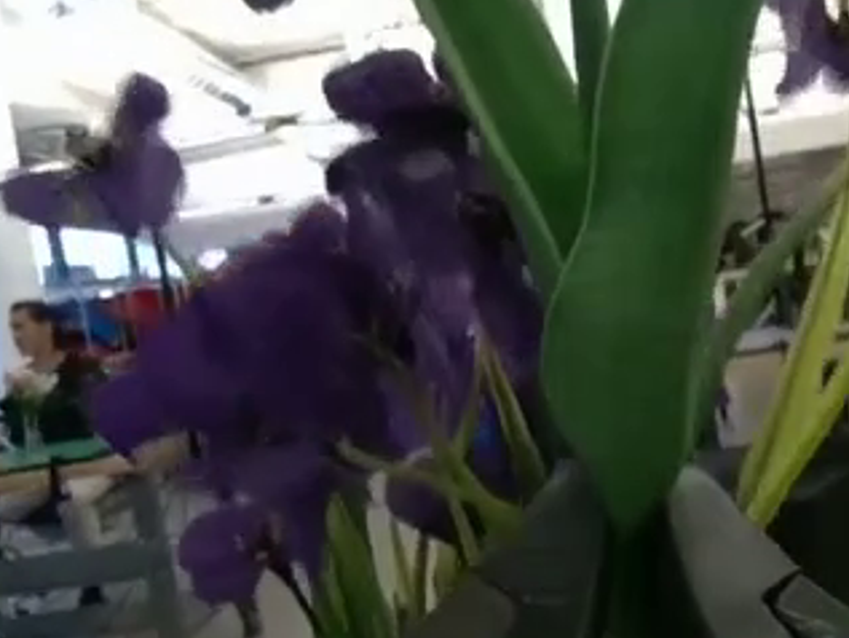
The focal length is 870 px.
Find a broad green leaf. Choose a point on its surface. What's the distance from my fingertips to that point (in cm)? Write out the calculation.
Where the fingertips would meet: pixel (610, 501), depth: about 11.0 cm
Broad green leaf: pixel (633, 298), depth: about 9.5 cm
Forward = object depth - fingertip depth = 9.5 - 11.0 = -1.5 cm
Right of the fingertips: about 0.1 cm
Down from the fingertips: about -2.5 cm
Total distance = sqrt(forward^2 + right^2 + down^2) = sqrt((-1.5)^2 + 0.1^2 + (-2.5)^2) = 2.9 cm
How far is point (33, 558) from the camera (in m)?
2.859
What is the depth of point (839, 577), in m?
2.237
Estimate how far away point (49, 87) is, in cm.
398.0
